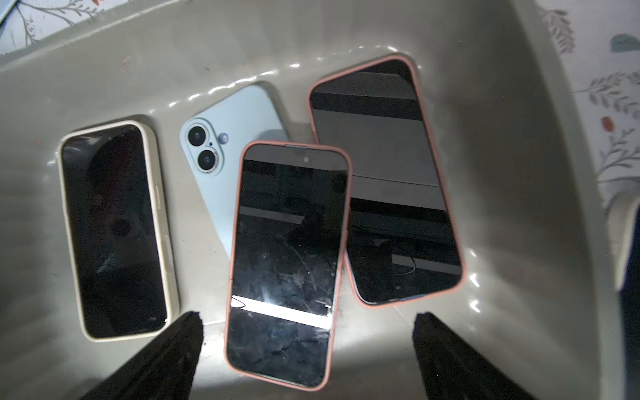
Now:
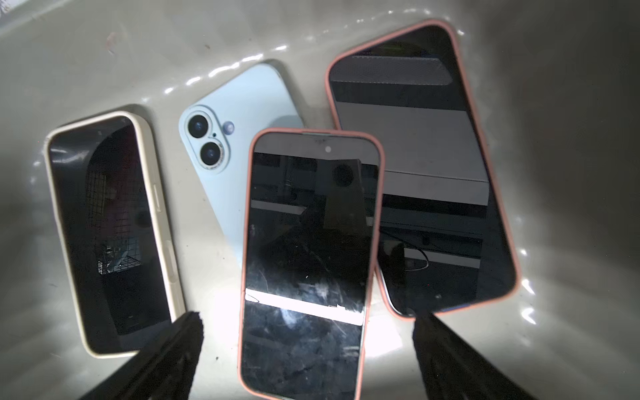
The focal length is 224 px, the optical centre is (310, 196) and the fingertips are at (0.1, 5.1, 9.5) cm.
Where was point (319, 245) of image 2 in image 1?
[297, 241]
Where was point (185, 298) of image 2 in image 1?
[179, 287]
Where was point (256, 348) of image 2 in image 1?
[241, 331]
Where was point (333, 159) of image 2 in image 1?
[310, 167]
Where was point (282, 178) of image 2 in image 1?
[277, 187]
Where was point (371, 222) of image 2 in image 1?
[341, 221]
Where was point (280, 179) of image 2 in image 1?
[276, 187]
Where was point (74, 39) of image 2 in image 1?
[95, 62]
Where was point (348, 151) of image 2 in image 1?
[322, 162]
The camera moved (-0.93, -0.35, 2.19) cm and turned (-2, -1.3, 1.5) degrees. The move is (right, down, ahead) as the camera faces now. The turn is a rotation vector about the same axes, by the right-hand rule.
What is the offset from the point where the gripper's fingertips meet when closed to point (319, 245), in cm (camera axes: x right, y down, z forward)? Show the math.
Same point in image 1: (297, 241)
Lens distortion: small
Corrected for the turn = (297, 241) rotated by (2, 1.3, -1.5) degrees = (303, 233)
Disparity in x = 303 - 319 = -16 px
Pixels from centre = 303 - 310 = -7 px
Depth = (focal length * move right - pixels from centre * move ahead) / disparity = (224 * (-0.93) - (-7) * 2.19) / (-16) = (-208.32 - (-15.33)) / (-16) = -192.99 / (-16) = 12.1 cm
Right of the camera = (x - centre x) * depth / focal length = (319 - 310) * 12.1 / 224 = 0.5 cm
Down from the camera = (y - centre y) * depth / focal length = (245 - 196) * 12.1 / 224 = 2.6 cm
From the fingertips = (right, down, depth) - fingertips = (0.5, 2.6, 12.1) - (0.1, 5.1, 9.5) = (0.4, -2.5, 2.6) cm
Between the fingers? no
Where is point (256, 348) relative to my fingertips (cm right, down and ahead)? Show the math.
Same point in image 1: (241, 331)
Lens distortion: small
Corrected for the turn = (241, 331) rotated by (2, 1.3, -1.5) degrees = (251, 321)
Disparity in y = 321 - 348 = -27 px
Pixels from centre = 321 - 196 = 125 px
Depth = (focal length * move down - pixels from centre * move ahead) / disparity = (224 * (-0.35) - 125 * 2.19) / (-27) = (-78.4 - 273.75) / (-27) = -352.15 / (-27) = 13.0 cm
Right of the camera: about -3.1 cm
Down from the camera: about 8.2 cm
From the fingertips = (right, down, depth) - fingertips = (-3.1, 8.2, 13.0) - (0.1, 5.1, 9.5) = (-3.2, 3.1, 3.5) cm
Between the fingers? no
